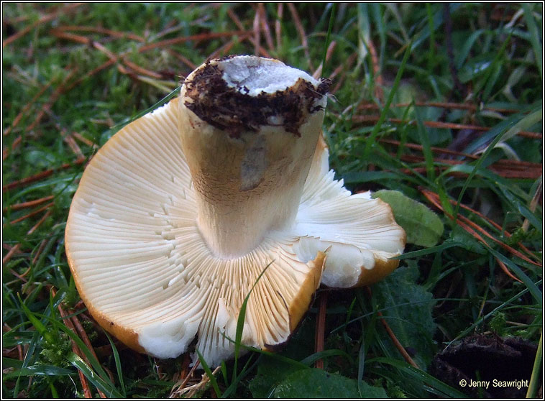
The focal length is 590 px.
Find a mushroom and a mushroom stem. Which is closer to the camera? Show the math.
Mushroom: pixel (221, 217), depth ~ 18.0 cm
Mushroom stem: pixel (248, 146), depth ~ 15.6 cm
Comparison: 15.6 < 18.0
Closer: mushroom stem
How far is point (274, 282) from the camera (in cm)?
17.0
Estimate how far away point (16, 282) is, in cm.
20.5
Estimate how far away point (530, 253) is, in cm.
19.6
